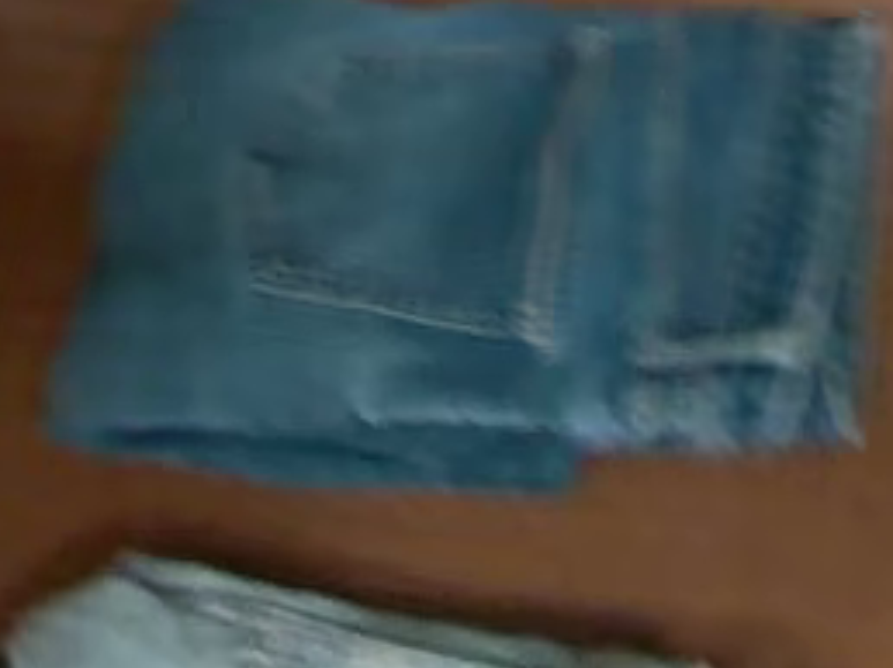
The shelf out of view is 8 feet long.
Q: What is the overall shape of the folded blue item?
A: It is roughly rectangular.
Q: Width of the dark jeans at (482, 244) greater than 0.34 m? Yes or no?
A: no
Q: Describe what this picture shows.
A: A blurry view of folded blue denim with a visible pocket lying on a brown surface, with part of a pale item at the bottom edge.
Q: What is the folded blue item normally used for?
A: It is normally worn as clothing on the lower body.
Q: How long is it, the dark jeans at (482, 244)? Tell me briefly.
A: Roughly 0.331 m.
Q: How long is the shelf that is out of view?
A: The shelf is 8 feet long.
